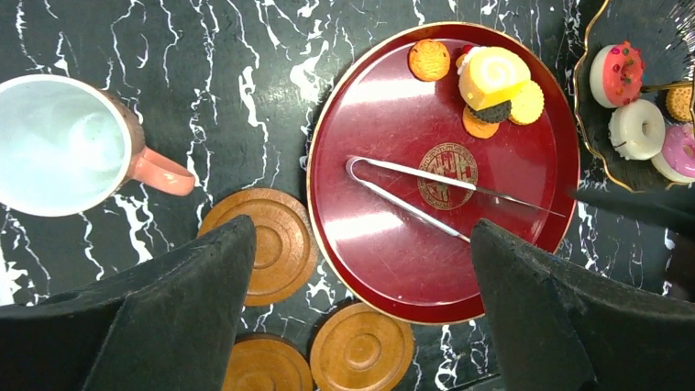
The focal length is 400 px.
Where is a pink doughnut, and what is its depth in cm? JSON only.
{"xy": [619, 65], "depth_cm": 41.5}
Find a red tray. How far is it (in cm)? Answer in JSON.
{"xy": [390, 119], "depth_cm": 38.9}
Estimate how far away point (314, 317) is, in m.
0.392
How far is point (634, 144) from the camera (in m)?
0.439
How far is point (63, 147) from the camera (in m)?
0.298
